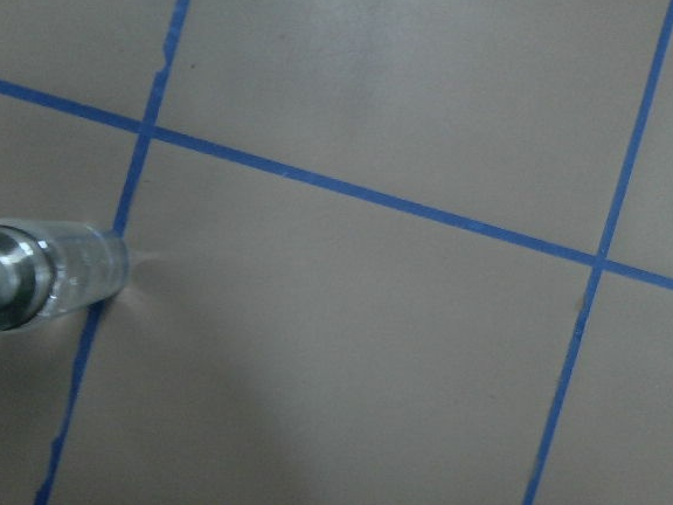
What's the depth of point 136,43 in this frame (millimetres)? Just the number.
413
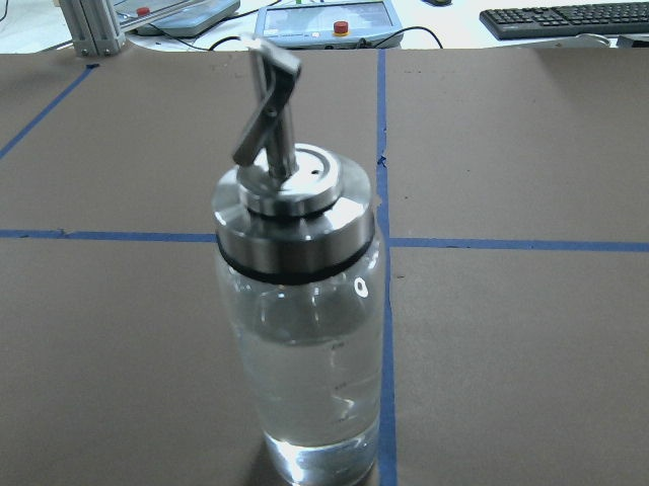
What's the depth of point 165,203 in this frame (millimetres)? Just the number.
419
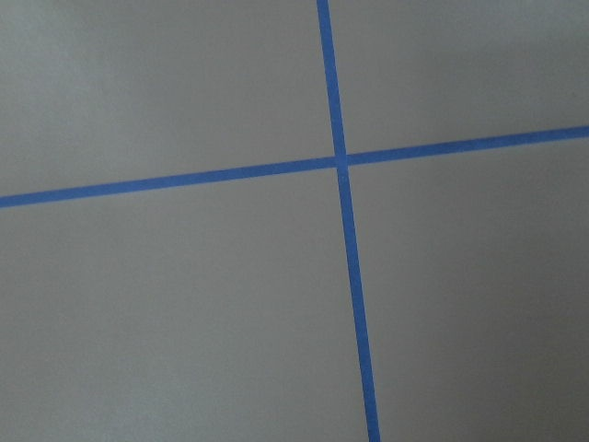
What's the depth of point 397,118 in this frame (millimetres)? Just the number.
376
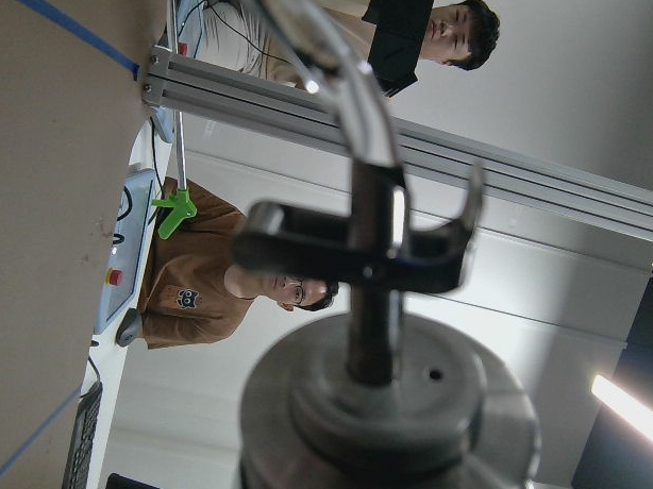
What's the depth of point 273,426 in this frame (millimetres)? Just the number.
162
